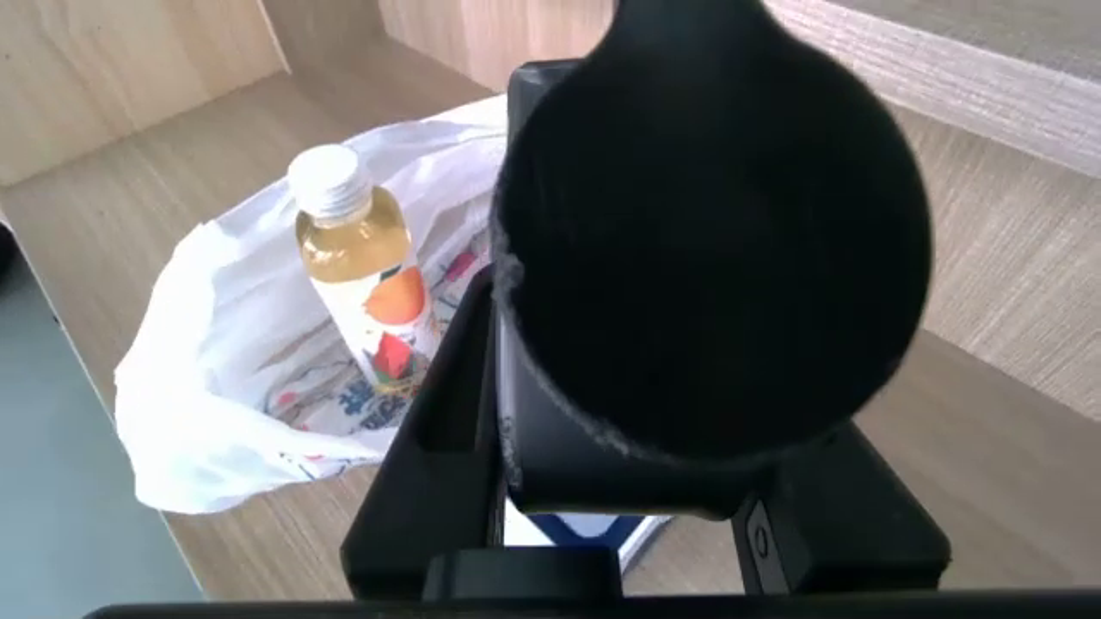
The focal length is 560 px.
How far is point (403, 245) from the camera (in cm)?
32.4
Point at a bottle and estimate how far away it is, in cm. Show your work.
Location: (351, 250)
Edges: (313, 283), (411, 251)
Span in the image = sqrt((411 - 313)^2 + (283 - 251)^2) = 103 px
Real span ≈ 5.8 cm
Distance from the camera = focal length * real span / span in the image = 560 * 5.8 / 103 = 31.5 cm
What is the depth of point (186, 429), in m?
0.331
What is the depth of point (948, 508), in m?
0.354
